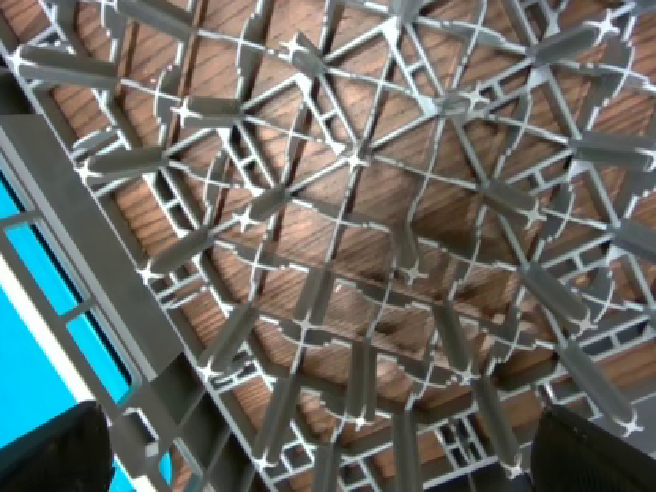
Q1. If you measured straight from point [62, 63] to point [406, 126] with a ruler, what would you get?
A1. 17.8 centimetres.

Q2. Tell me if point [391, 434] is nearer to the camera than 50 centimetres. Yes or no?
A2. Yes.

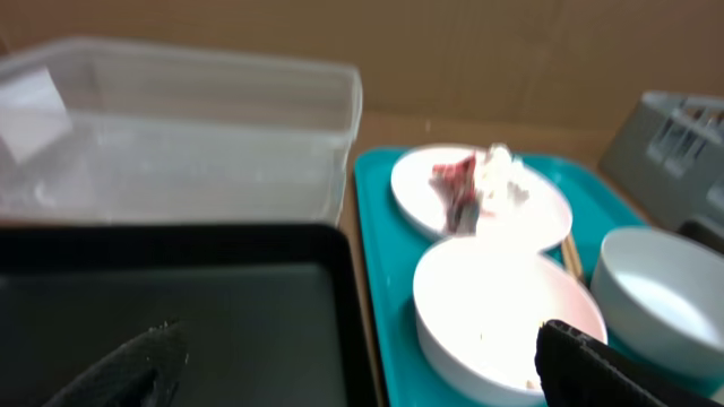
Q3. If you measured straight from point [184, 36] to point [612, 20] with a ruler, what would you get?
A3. 61.6 centimetres.

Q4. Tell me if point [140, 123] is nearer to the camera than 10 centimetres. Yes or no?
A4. No.

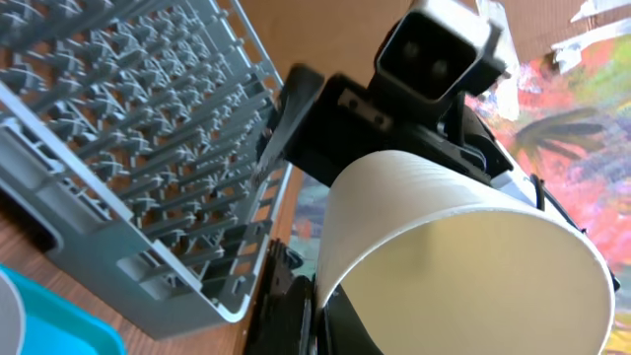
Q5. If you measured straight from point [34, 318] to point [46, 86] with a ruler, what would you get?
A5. 21.8 centimetres.

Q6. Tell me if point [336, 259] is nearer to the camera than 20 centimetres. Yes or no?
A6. Yes.

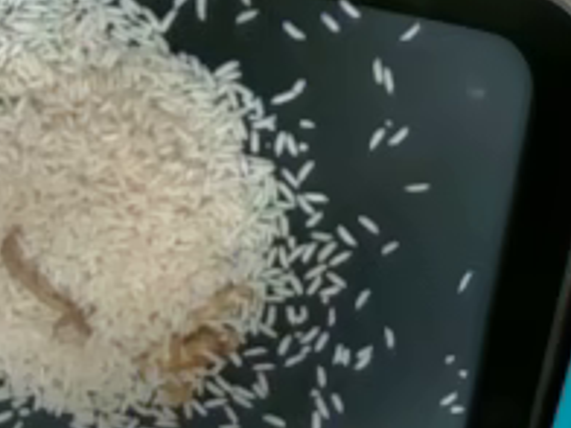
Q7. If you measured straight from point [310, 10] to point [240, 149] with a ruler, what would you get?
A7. 4.2 centimetres.

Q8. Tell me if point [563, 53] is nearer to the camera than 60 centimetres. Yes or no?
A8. Yes.

